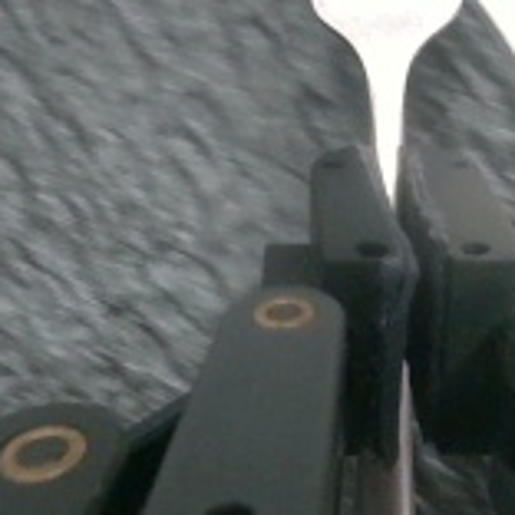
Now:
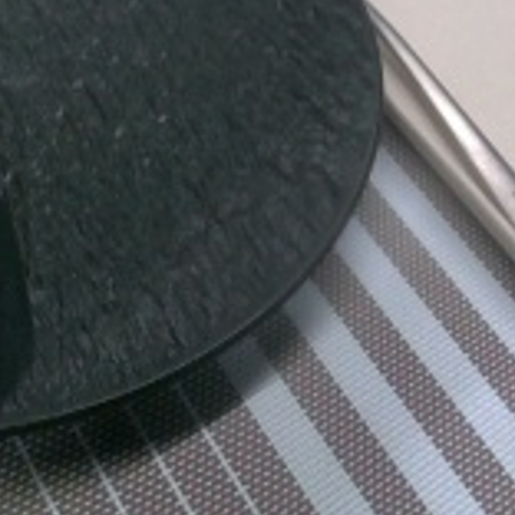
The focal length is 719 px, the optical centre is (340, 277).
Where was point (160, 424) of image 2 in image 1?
out of view
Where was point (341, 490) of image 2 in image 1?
out of view
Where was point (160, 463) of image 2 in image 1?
out of view
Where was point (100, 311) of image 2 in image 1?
out of view
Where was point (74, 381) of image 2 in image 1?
out of view
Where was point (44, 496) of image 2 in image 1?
out of view
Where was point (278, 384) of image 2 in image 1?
out of view
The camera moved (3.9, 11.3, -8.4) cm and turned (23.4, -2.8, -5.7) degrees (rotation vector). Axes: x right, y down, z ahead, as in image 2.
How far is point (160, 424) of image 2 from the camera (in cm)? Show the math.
In image 1: out of view, so can't triangulate
Estimated depth ≈ 17.4 cm
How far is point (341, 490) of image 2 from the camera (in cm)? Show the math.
In image 1: out of view, so can't triangulate
Estimated depth ≈ 17.2 cm
